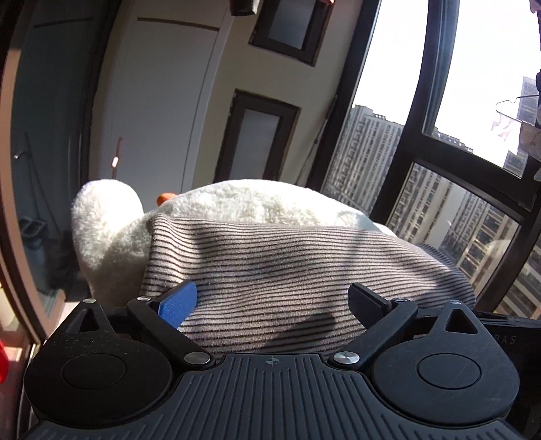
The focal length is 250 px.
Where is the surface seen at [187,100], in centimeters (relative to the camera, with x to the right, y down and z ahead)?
(-47.9, -70.5, 128.4)

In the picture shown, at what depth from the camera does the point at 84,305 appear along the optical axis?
0.078m

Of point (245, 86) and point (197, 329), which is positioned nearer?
point (197, 329)

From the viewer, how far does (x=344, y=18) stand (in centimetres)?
124.3

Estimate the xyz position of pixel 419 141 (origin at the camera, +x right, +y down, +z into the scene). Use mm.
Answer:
(653, -354, 932)

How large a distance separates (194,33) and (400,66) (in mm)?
1181

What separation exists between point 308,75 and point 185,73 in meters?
0.766

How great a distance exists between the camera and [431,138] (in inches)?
34.08

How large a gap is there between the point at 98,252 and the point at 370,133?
1.493 m

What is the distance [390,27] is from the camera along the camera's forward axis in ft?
3.672

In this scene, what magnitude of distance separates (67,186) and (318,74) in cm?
169.8

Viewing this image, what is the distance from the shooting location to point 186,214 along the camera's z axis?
0.238 metres

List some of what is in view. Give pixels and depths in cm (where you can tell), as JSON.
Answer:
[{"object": "big white plush toy", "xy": [108, 223], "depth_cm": 22.4}, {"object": "orange beak", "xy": [166, 198]}]

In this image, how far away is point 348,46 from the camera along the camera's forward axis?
1366 mm

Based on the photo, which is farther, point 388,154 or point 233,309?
point 388,154

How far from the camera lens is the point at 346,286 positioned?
161mm

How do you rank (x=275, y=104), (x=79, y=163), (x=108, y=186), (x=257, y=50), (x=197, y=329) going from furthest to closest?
(x=275, y=104)
(x=257, y=50)
(x=79, y=163)
(x=108, y=186)
(x=197, y=329)

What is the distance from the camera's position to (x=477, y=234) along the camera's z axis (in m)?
0.699
